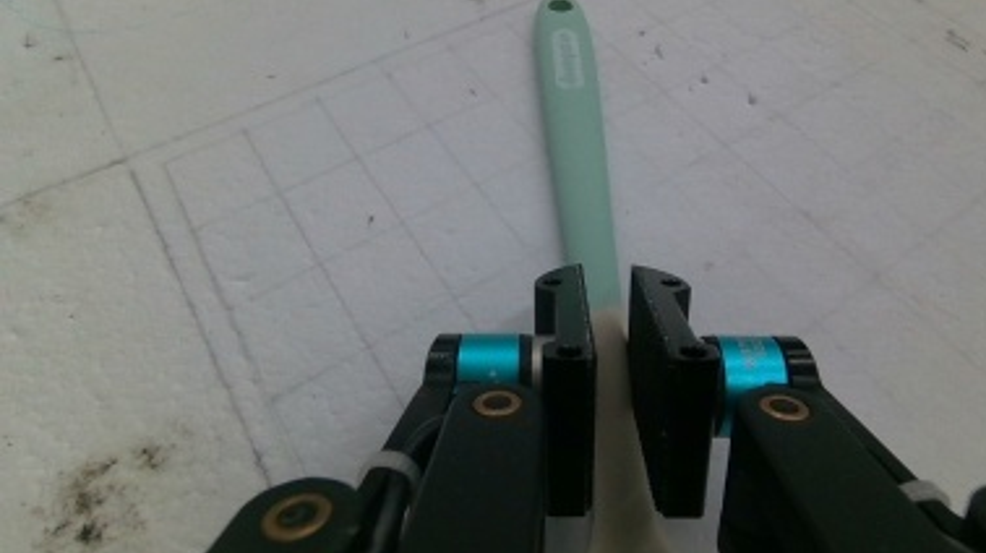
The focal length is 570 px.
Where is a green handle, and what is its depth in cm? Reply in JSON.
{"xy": [575, 139], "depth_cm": 14.0}
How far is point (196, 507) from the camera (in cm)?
9.6
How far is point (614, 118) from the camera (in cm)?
14.8
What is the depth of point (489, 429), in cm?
6.5
